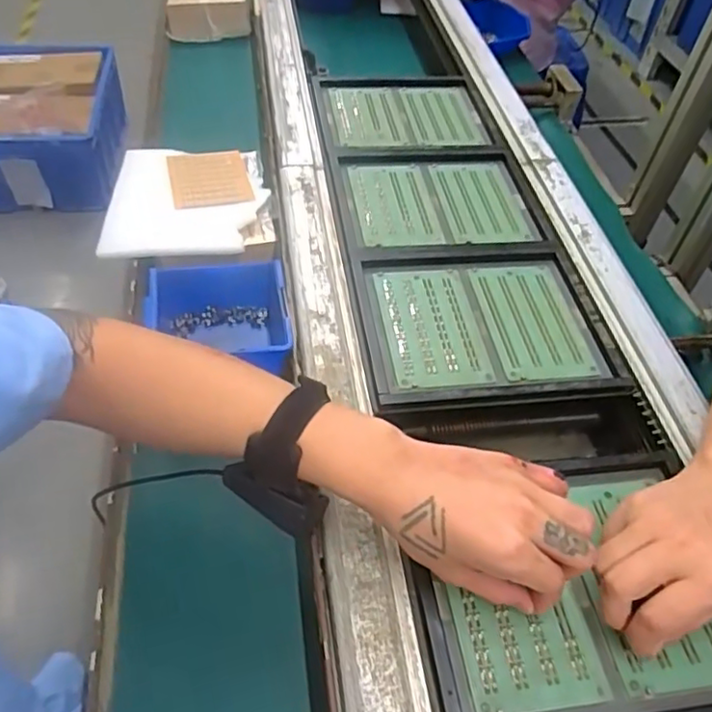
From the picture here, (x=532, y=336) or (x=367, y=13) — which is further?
(x=367, y=13)

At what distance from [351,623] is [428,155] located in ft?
1.777

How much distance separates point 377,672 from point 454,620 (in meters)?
0.062

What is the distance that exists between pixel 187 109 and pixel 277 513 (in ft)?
3.169

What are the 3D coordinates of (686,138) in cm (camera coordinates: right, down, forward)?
(42.5, -28.0, 80.4)

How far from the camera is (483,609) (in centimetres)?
39.9

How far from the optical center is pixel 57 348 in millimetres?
366

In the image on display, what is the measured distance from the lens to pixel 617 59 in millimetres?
2499

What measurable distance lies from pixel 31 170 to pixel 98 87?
0.340m

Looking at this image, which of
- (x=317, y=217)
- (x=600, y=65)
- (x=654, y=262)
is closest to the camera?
(x=317, y=217)

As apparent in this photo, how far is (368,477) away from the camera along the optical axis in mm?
367

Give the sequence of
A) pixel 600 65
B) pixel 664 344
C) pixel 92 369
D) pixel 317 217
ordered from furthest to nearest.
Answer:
1. pixel 600 65
2. pixel 317 217
3. pixel 664 344
4. pixel 92 369

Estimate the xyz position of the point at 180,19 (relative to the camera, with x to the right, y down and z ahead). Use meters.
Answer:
(-0.276, -0.530, 0.982)

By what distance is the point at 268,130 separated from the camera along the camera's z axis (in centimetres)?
74.9

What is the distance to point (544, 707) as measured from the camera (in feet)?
1.204

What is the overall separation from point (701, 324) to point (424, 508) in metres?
0.518

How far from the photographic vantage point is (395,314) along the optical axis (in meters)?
0.565

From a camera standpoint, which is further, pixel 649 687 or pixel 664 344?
pixel 664 344

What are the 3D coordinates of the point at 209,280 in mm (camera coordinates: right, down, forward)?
(-143, -73, 604)

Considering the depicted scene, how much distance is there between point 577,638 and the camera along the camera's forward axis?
15.49 inches

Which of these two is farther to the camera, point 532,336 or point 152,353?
point 532,336

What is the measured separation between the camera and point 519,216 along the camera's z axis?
682 millimetres

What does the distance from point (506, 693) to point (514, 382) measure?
23.6 centimetres
